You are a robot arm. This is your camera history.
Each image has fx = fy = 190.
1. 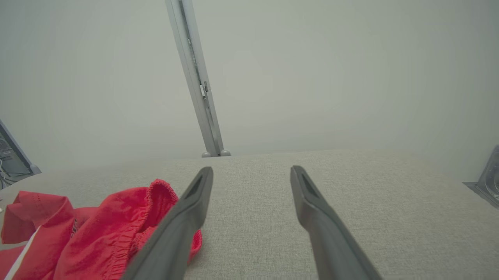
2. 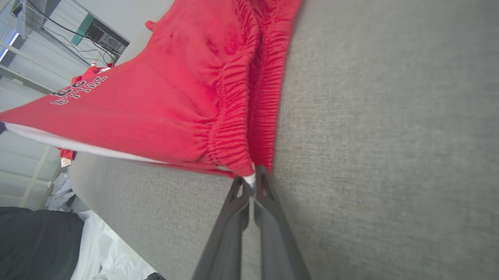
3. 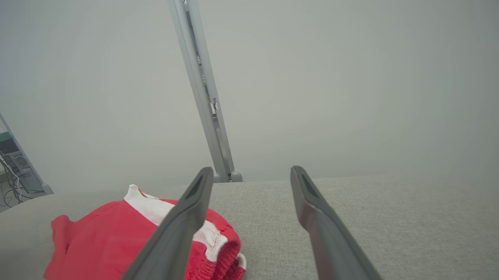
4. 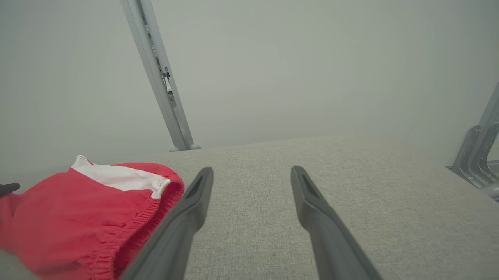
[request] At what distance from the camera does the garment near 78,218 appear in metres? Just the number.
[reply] 0.179
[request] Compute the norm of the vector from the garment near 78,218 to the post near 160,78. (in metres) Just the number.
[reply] 0.506
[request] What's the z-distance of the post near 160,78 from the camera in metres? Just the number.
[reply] 0.579
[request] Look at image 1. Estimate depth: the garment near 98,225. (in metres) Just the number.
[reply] 0.198
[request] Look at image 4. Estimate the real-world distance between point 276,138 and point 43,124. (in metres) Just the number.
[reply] 0.825
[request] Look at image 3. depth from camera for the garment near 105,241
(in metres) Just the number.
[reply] 0.228
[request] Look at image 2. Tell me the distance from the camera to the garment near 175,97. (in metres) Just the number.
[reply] 0.150
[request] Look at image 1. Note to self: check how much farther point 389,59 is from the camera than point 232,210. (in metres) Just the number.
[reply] 0.260
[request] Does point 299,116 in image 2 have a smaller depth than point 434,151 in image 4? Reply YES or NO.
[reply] YES
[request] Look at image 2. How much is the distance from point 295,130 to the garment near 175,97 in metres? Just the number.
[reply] 0.099
